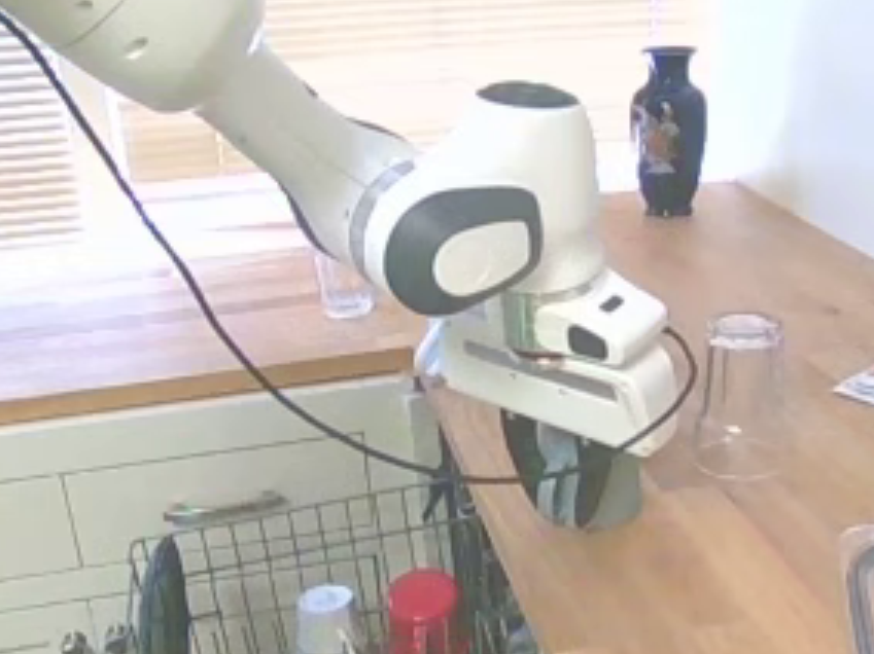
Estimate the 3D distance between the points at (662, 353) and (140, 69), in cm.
40.1
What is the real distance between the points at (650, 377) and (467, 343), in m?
0.163
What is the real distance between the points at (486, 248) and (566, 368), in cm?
14.5
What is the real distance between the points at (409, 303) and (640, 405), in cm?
18.0
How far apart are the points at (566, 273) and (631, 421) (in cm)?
11.6
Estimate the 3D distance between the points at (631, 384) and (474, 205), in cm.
17.2
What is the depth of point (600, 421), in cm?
87.3
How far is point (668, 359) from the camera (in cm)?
85.0
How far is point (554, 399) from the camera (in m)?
0.894
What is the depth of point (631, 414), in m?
0.850
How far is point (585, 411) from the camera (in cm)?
87.9
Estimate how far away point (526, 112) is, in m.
0.768
